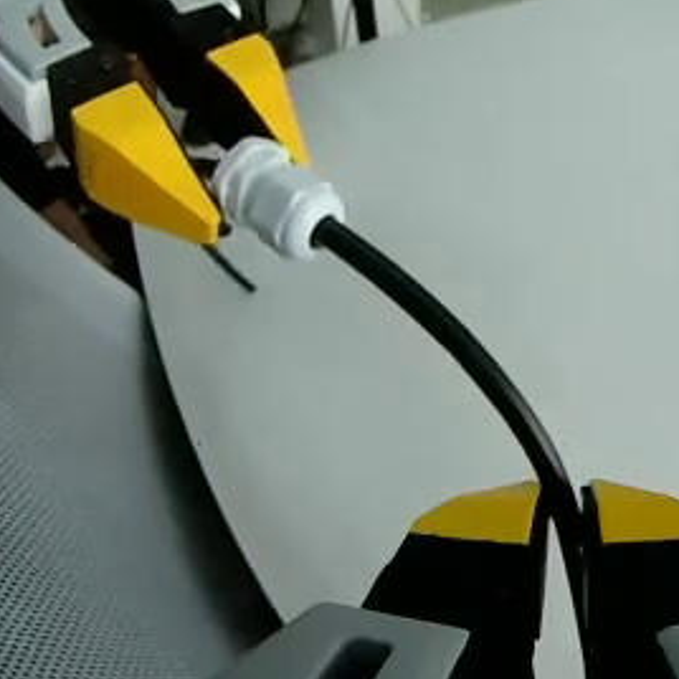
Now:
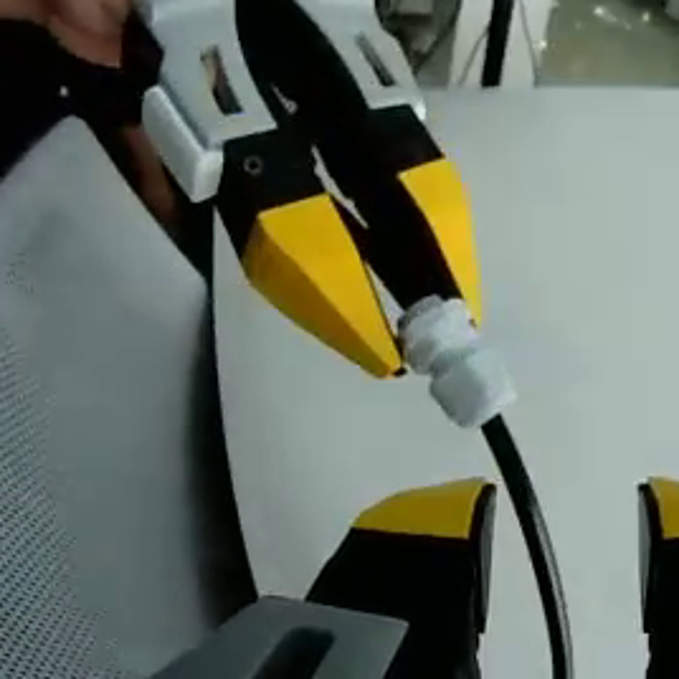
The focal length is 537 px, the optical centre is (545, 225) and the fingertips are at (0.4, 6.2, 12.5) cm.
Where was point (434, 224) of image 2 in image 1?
[243, 85]
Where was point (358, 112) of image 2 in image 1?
[172, 21]
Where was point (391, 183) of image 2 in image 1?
[203, 65]
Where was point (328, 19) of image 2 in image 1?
out of view
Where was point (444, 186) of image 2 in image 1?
[253, 55]
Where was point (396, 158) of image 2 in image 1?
[207, 44]
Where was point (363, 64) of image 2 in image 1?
out of view
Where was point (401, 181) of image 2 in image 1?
[210, 59]
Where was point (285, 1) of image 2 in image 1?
out of view
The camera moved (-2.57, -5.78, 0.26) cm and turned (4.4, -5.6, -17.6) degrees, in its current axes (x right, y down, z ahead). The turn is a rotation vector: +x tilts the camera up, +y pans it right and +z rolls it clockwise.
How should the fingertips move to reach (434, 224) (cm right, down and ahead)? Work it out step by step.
Same point in image 1: (243, 85)
Lens distortion: too large to triangulate
Depth ≈ 13.7 cm
Right of the camera = (x - centre x) · depth / focal length = (434 - 545) · 13.7 / 537 = -2.8 cm
Down from the camera = (y - centre y) · depth / focal length = (224 - 225) · 13.7 / 537 = 0.0 cm
Offset = (right, down, depth) - fingertips = (-2.8, 0.0, 13.7) - (0.4, 6.2, 12.5) = (-3.2, -6.2, 1.2) cm
If I closed now, would that point be between the fingertips? no
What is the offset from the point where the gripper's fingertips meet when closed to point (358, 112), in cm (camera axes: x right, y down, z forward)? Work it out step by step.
Same point in image 1: (172, 21)
Lens distortion: too large to triangulate
Depth ≈ 14.4 cm
Right of the camera ≈ -5.3 cm
Down from the camera ≈ -3.2 cm
Offset = (right, down, depth) - fingertips = (-5.3, -3.2, 14.4) - (0.4, 6.2, 12.5) = (-5.7, -9.4, 1.9) cm
If I closed now, would that point be between the fingertips? no
